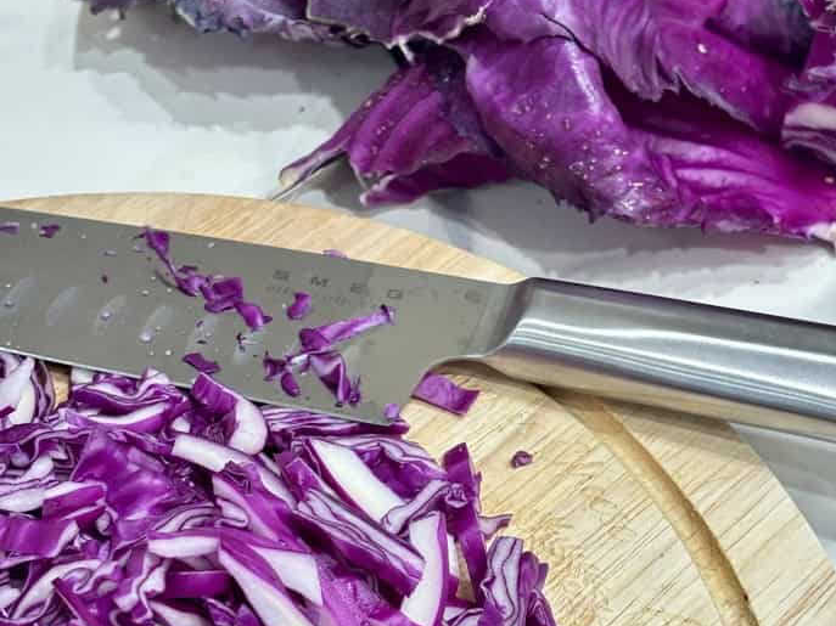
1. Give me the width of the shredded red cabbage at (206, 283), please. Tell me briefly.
0.6 cm wide.
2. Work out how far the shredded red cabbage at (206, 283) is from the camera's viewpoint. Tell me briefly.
Around 55.9 cm.
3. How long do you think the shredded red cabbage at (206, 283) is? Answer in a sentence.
I'd say 4.0 cm.
